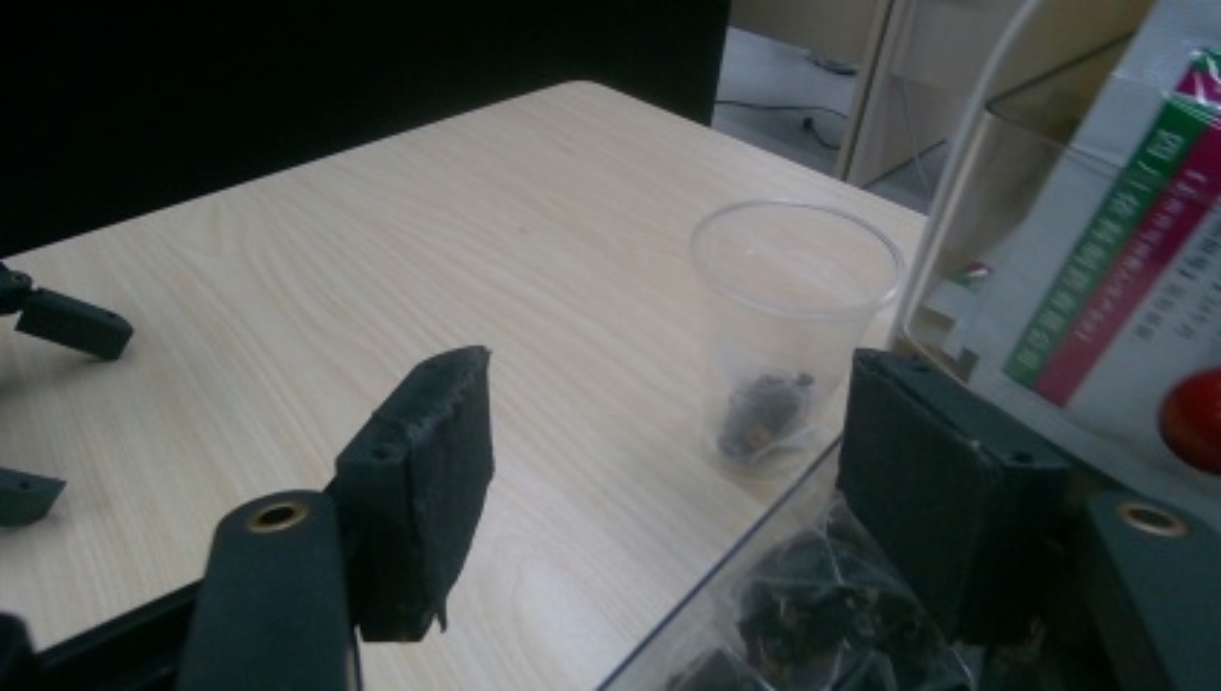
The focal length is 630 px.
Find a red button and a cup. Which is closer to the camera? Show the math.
Red button: at (1196, 418), depth ≈ 9.7 cm
Cup: at (790, 329), depth ≈ 19.7 cm
Depths: 9.7 < 19.7
Closer to the camera: red button
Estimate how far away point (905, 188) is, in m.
1.629
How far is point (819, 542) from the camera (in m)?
0.160
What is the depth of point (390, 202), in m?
0.424
